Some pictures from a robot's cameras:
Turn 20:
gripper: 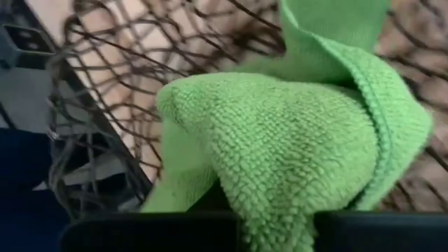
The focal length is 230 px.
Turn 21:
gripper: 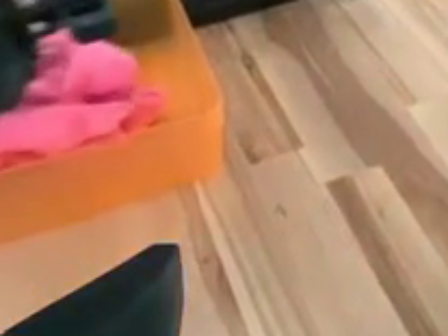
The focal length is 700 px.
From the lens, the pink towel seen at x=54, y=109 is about 0.49m away.
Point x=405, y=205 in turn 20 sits 0.18m from the camera.
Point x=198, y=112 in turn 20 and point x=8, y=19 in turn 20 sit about 0.39m from each other.
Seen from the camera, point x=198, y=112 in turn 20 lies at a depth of 0.09m.
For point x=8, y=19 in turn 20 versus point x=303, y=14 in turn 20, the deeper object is point x=8, y=19 in turn 20.
